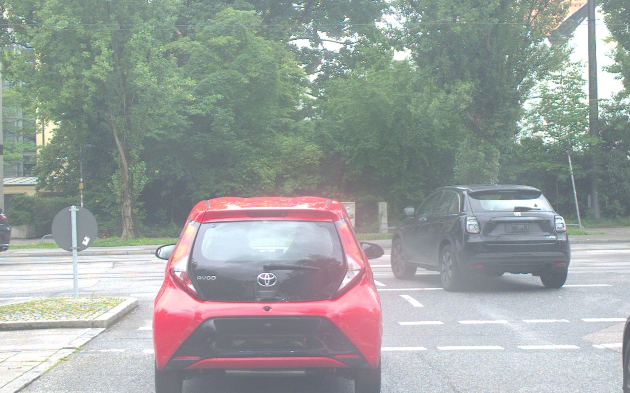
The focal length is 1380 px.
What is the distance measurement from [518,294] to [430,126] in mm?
29449

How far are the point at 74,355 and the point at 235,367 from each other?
12.6 ft

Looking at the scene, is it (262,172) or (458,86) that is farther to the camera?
(262,172)

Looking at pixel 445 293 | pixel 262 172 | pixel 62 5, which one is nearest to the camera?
pixel 445 293

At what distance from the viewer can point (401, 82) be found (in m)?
52.5

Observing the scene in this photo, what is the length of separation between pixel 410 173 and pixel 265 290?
134 ft

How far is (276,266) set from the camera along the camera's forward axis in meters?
10.1

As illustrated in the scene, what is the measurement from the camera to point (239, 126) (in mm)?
47992

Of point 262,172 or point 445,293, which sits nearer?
point 445,293

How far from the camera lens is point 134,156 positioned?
4370 centimetres

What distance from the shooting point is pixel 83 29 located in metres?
41.3

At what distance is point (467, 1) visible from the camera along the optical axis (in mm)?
40296

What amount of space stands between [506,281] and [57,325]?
885 centimetres

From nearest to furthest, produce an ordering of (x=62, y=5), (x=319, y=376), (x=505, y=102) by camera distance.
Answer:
(x=319, y=376), (x=62, y=5), (x=505, y=102)

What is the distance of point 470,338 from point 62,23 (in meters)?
28.4

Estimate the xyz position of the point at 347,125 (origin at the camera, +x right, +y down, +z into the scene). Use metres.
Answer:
(1.19, -2.60, 50.49)

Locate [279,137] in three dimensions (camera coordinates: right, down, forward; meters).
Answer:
(-1.28, -2.11, 49.60)

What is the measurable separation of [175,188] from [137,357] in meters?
39.9

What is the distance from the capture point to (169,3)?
4281 cm

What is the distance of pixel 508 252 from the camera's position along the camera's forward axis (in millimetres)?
18944

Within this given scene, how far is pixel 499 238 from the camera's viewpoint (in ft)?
62.1

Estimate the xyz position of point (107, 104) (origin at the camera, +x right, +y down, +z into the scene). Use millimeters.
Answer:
(-7335, -3242, 48564)
